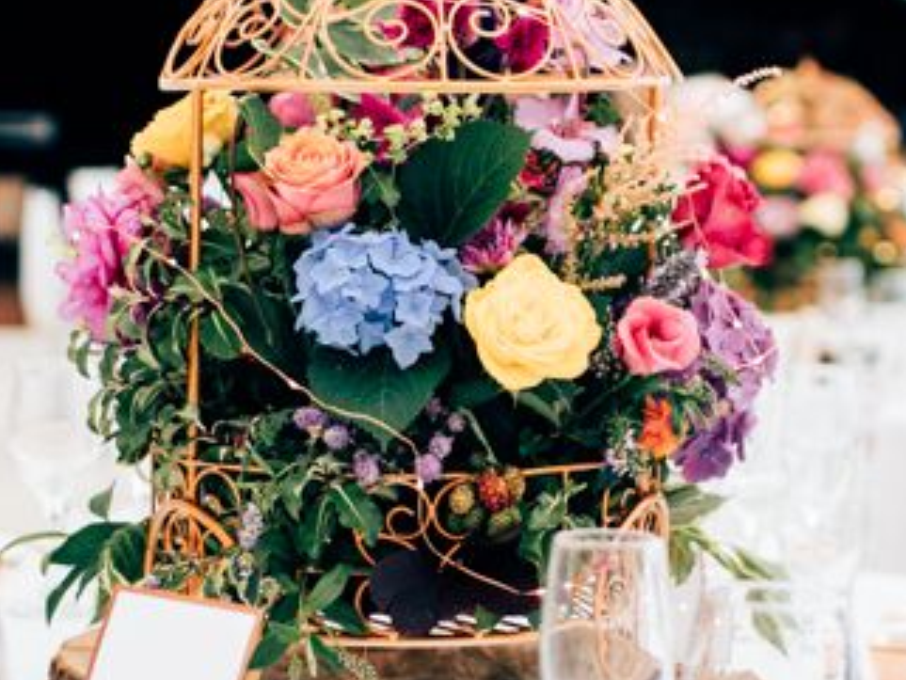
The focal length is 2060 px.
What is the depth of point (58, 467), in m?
2.000
